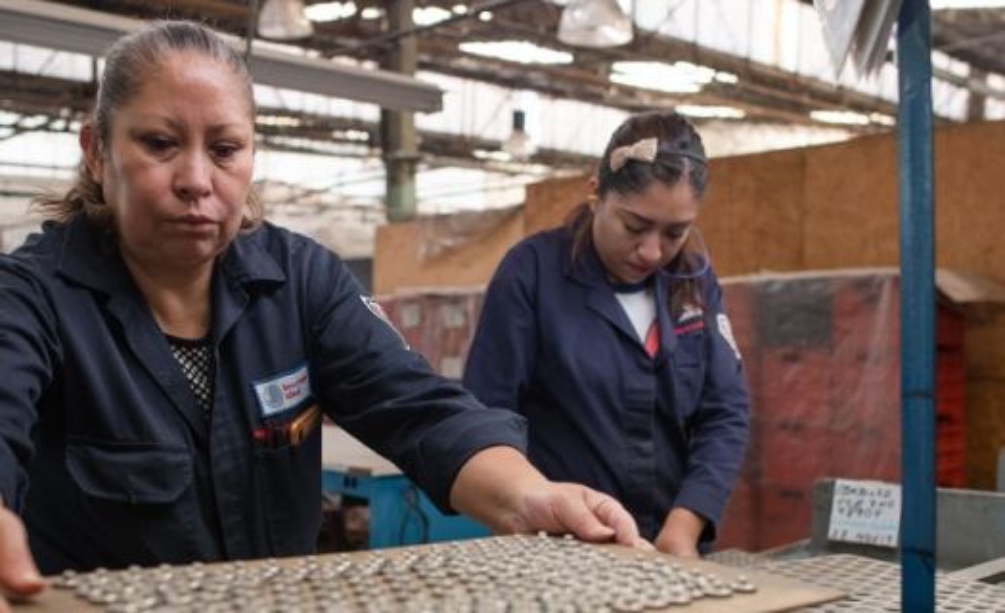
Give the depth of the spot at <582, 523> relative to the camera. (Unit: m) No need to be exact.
2.43 m.
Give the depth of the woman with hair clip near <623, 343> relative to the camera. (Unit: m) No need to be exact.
3.13 m.
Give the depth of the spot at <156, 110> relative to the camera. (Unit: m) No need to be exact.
2.40 m.
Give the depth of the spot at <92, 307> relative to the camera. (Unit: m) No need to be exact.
2.49 m.
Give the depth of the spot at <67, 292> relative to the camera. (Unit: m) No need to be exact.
2.48 m.
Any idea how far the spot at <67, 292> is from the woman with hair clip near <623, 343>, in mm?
1067 mm.
